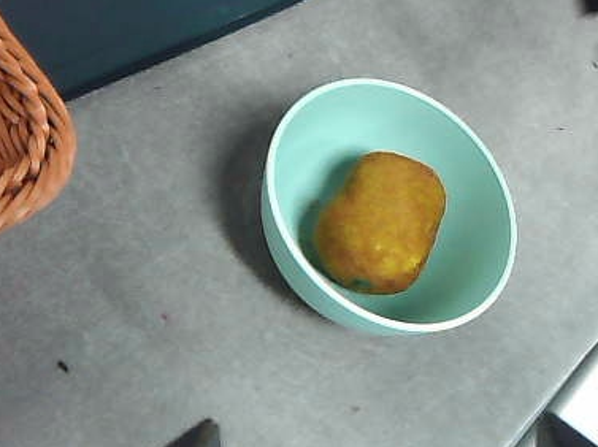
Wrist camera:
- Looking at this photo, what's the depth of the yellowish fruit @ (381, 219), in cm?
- Roughly 31.4 cm
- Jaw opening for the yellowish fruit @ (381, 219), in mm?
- Roughly 51 mm
